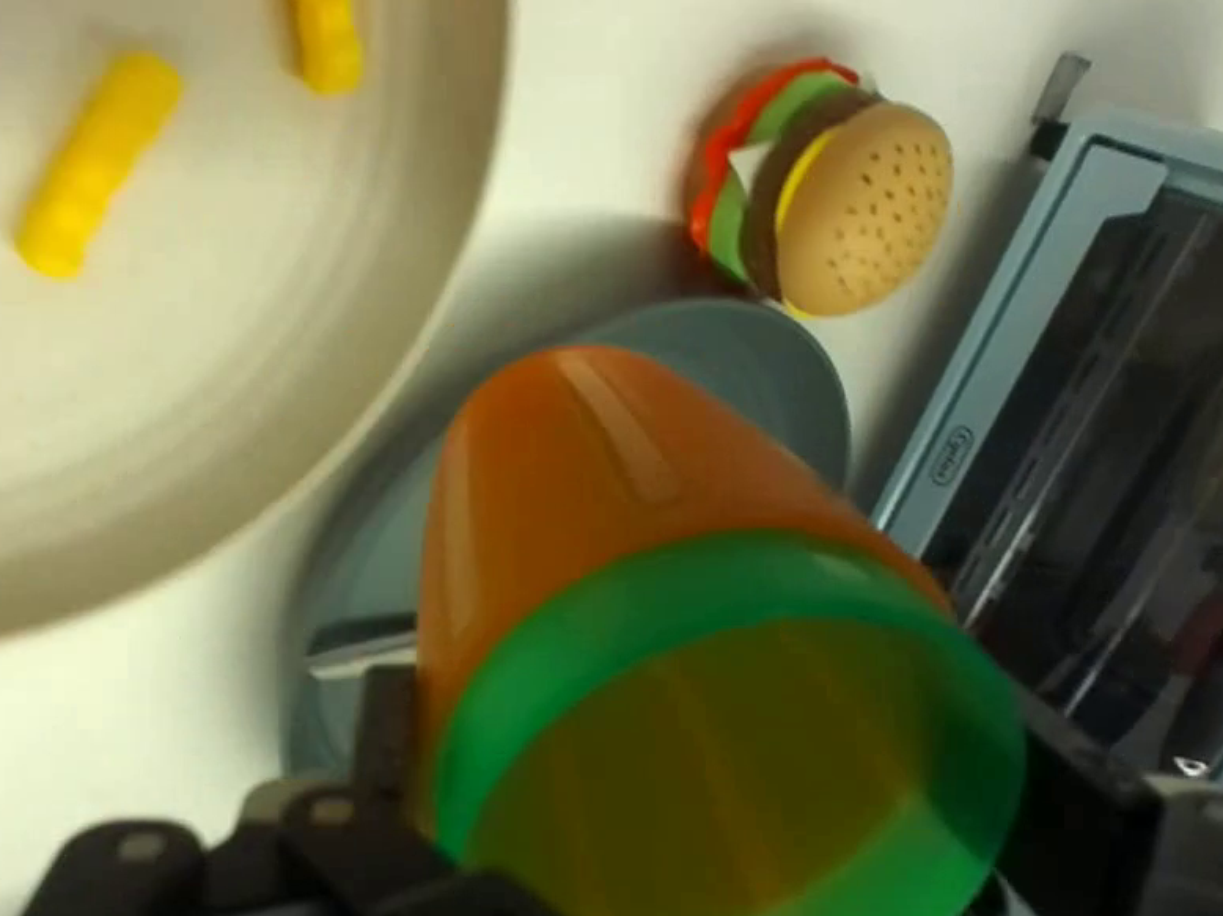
After the wrist spins the camera 180 degrees about its viewing axis, where does the toy burger appear, right or left?
Answer:
Left
If the photo were rotated a quarter turn clockwise, would the toy burger end up nearer the top or bottom?
Answer:
Bottom
